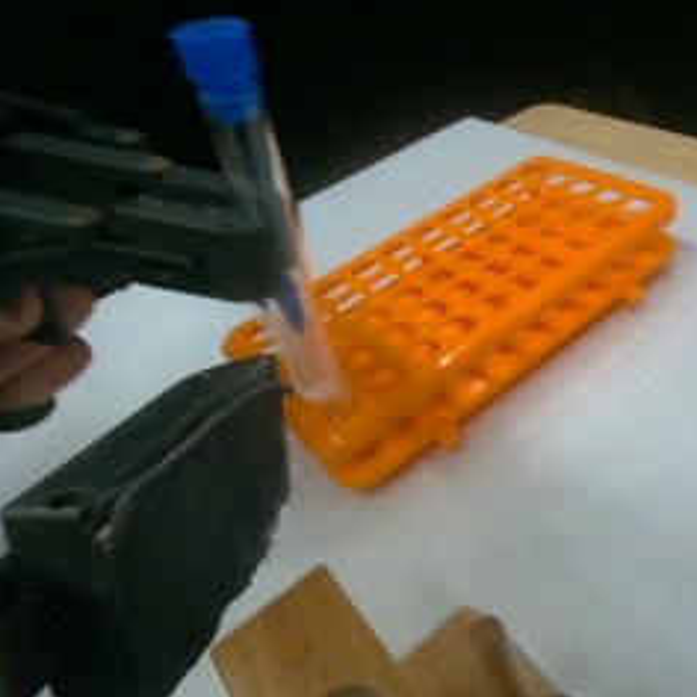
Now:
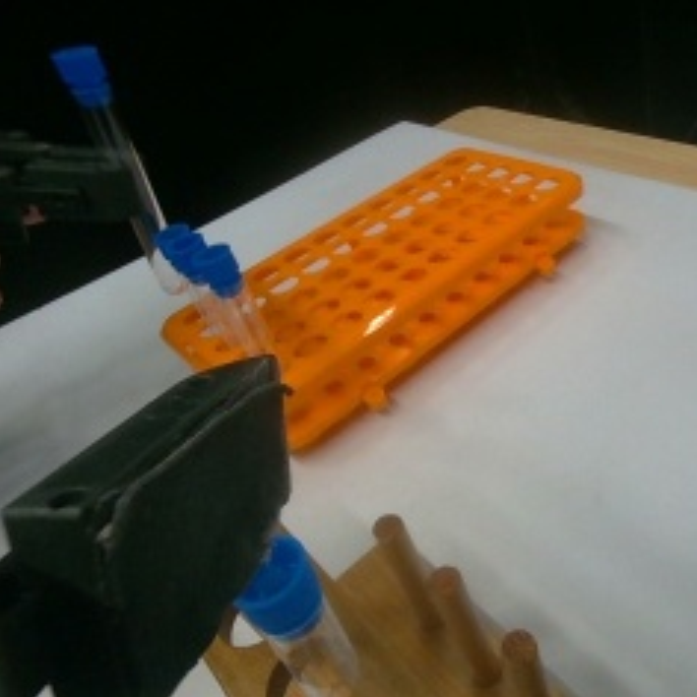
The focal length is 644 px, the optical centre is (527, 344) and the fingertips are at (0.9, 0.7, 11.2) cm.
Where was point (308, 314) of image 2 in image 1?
[379, 338]
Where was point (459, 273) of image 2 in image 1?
[543, 301]
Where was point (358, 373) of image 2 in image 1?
[431, 408]
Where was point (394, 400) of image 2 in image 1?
[467, 438]
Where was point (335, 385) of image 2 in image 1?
[406, 421]
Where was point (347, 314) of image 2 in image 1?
[421, 341]
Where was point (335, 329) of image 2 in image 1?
[408, 357]
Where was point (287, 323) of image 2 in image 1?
[356, 346]
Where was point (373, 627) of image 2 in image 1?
out of view
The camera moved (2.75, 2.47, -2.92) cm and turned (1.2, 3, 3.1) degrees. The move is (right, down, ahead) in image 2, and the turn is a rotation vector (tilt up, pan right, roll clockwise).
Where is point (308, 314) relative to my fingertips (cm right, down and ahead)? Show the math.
Same point in image 1: (379, 338)
Lens distortion: small
With the camera's turn undone = (379, 338) rotated by (-1.2, -3, -3.1) degrees = (343, 361)
Shift in y = 361 - 314 = 47 px
Pixels from centre = 361 - 344 = 17 px
Depth = (focal length · move down - pixels from centre · move ahead) / shift = (644 · 2.47 - 17 · (-2.92)) / 47 = (1590.68 - (-49.64)) / 47 = 1640.32 / 47 = 34.9 cm
Right of the camera = (x - centre x) · depth / focal length = (308 - 527) · 34.9 / 644 = -11.9 cm
Down from the camera = (y - centre y) · depth / focal length = (314 - 344) · 34.9 / 644 = -1.6 cm
Offset = (right, down, depth) - fingertips = (-11.9, -1.6, 34.9) - (0.9, 0.7, 11.2) = (-12.8, -2.3, 23.7) cm
Would the fingertips close on that exact spot? no
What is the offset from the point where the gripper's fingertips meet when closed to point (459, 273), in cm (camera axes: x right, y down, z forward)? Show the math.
Same point in image 1: (543, 301)
Lens distortion: small
With the camera's turn undone = (543, 301) rotated by (-1.2, -3, -3.1) degrees = (507, 315)
Shift in x = 507 - 459 = 48 px
Pixels from centre = 507 - 527 = -20 px
Depth = (focal length · move right - pixels from centre · move ahead) / shift = (644 · 2.75 - (-20) · (-2.92)) / 48 = (1771 - 58.4) / 48 = 1712.6 / 48 = 35.7 cm
Right of the camera = (x - centre x) · depth / focal length = (459 - 527) · 35.7 / 644 = -3.8 cm
Down from the camera = (y - centre y) · depth / focal length = (273 - 344) · 35.7 / 644 = -3.9 cm
Offset = (right, down, depth) - fingertips = (-3.8, -3.9, 35.7) - (0.9, 0.7, 11.2) = (-4.7, -4.6, 24.5) cm
Would the fingertips close on that exact spot? no
